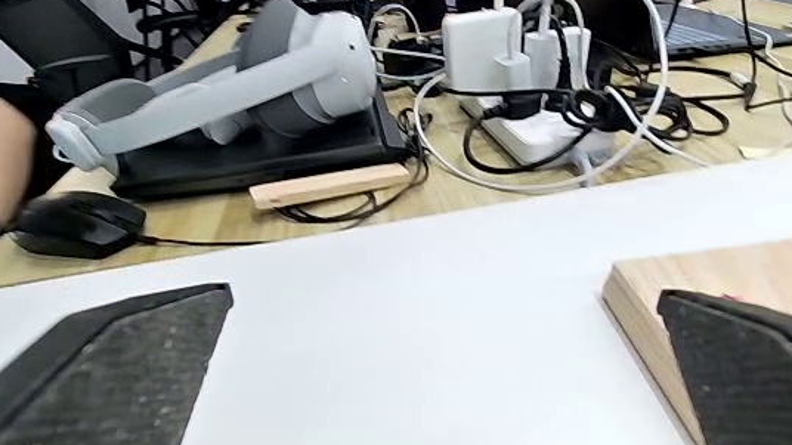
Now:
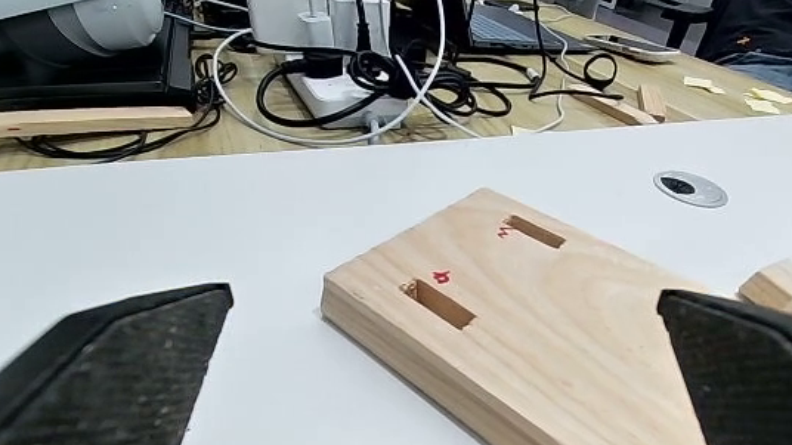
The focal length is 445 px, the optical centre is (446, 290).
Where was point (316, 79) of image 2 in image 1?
[516, 120]
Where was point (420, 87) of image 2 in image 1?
[640, 120]
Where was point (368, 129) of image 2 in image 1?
[578, 168]
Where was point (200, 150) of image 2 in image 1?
[422, 206]
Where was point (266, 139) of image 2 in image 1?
[477, 189]
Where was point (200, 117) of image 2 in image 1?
[415, 172]
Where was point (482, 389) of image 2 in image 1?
out of view
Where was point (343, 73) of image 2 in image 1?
[542, 111]
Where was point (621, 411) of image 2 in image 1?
out of view
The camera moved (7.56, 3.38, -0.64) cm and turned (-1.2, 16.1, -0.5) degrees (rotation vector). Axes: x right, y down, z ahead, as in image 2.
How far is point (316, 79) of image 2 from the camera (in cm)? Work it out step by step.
Same point in image 1: (516, 120)
Lens distortion: small
With the camera's turn undone = (516, 120) rotated by (1.2, -16.1, 0.5) degrees = (392, 110)
Shift in x = 392 − 316 = 76 px
Pixels from centre = 392 − 446 = -54 px
Depth = (focal length × move right − pixels from centre × move ahead) ÷ shift = (445 × 7.56 − (-54) × (-0.64)) ÷ 76 = (3364.2 − 34.56) ÷ 76 = 3329.64 ÷ 76 = 43.8 cm
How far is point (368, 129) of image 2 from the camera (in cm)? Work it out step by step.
Same point in image 1: (578, 168)
Lens distortion: small
With the camera's turn undone = (578, 168) rotated by (1.2, -16.1, 0.5) degrees = (451, 164)
Shift in x = 451 − 368 = 83 px
Pixels from centre = 451 − 446 = 5 px
Depth = (focal length × move right − pixels from centre × move ahead) ÷ shift = (445 × 7.56 − 5 × (-0.64)) ÷ 83 = (3364.2 − (-3.2)) ÷ 83 = 3367.4 ÷ 83 = 40.6 cm
